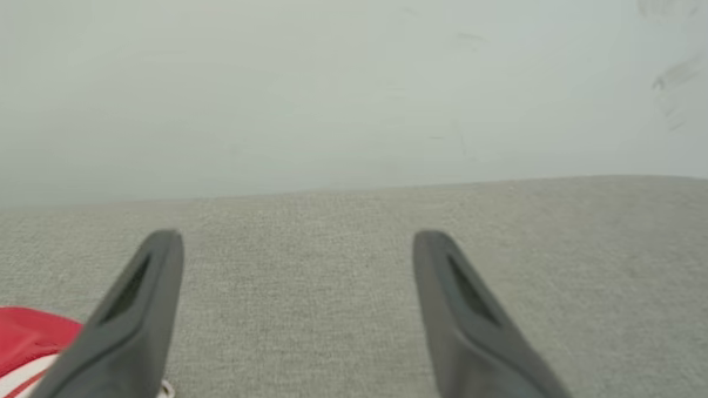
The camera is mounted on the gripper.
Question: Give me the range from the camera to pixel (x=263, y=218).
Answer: The depth is 15.1 in.

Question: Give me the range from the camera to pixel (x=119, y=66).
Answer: The depth is 21.1 in.

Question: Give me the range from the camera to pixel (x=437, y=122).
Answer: The depth is 23.1 in.

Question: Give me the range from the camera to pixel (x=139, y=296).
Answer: The depth is 3.4 in.

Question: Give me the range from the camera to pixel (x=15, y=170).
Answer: The depth is 22.5 in.

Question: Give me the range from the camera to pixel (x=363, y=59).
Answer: The depth is 21.8 in.

